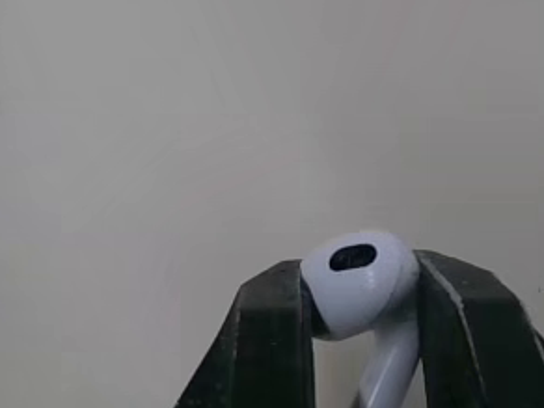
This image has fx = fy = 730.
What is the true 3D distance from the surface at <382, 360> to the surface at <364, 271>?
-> 1.2 centimeters
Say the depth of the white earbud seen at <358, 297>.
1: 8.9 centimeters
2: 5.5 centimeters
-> 1
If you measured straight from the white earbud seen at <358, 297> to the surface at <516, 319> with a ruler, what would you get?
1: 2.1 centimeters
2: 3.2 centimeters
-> 1
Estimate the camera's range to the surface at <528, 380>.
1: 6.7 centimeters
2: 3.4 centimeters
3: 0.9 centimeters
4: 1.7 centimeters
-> 1
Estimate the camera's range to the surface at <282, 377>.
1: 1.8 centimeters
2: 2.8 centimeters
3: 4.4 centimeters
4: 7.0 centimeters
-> 4
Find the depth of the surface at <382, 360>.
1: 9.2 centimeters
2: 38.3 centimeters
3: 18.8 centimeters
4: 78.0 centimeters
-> 1
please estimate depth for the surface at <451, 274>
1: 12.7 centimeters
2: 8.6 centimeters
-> 2
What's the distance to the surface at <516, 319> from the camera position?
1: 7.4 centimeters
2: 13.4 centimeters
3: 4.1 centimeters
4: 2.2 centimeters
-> 1
